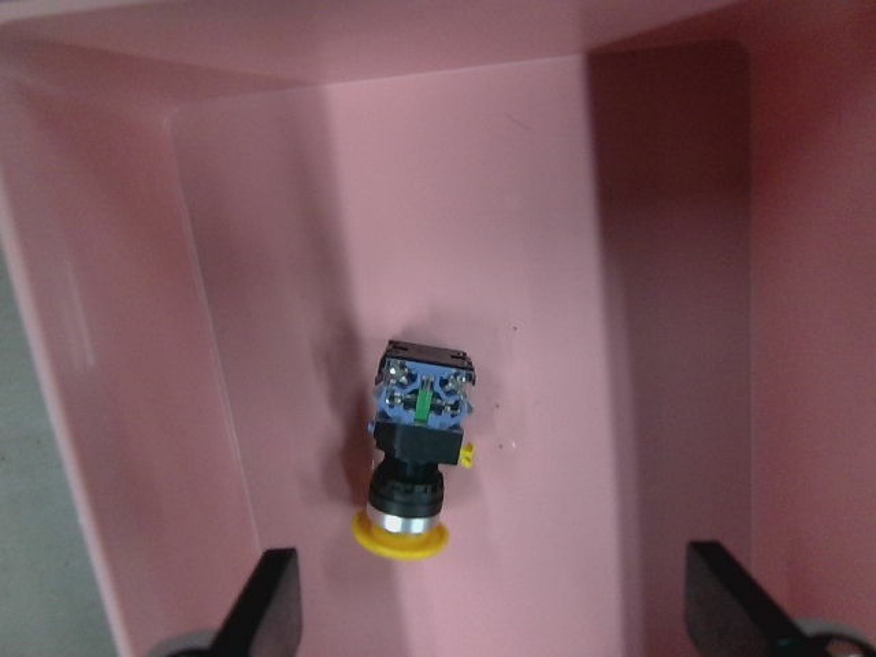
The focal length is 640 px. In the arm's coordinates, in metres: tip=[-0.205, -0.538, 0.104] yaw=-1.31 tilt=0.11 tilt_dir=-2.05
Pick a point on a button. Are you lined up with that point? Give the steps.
Button: pixel (418, 452)
Where the gripper would land: (458, 451)
Gap right in the image ≈ -0.015 m
Gap up in the image ≈ 0.001 m
Image right, in the arm's axes = (cos(yaw), sin(yaw)) = (cos(-1.31), sin(-1.31)) = (0.258, -0.966)
Image up, in the arm's axes = (-sin(yaw), cos(yaw)) = (0.966, 0.258)
Move = gap right × image right + gap up × image up = -0.015 × (0.258, -0.966) + 0.001 × (0.966, 0.258) = (-0.003, 0.015) m
Target = tip + move = (-0.205, -0.538) + (-0.003, 0.015) = (-0.208, -0.523) m
Length of the move = √((-0.003)² + 0.015²) = 0.015 m
Lined up (within 0.02 m)? 0.015 < 0.02, so yes
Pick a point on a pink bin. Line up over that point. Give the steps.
Pink bin: pixel (137, 344)
Where the gripper would land: (458, 451)
Gap right in the image ≈ -0.099 m
Gap up in the image ≈ 0.050 m
Image right, in the arm's axes = (cos(yaw), sin(yaw)) = (cos(-1.31), sin(-1.31)) = (0.258, -0.966)
Image up, in the arm's axes = (-sin(yaw), cos(yaw)) = (0.966, 0.258)
Move = gap right × image right + gap up × image up = -0.099 × (0.258, -0.966) + 0.050 × (0.966, 0.258) = (0.023, 0.109) m
Target = tip + move = (-0.205, -0.538) + (0.023, 0.109) = (-0.182, -0.429) m
Length of the move = √(0.023² + 0.109²) = 0.111 m
Lined up before moving (within 0.02 m)? 0.111 ≥ 0.02, so no
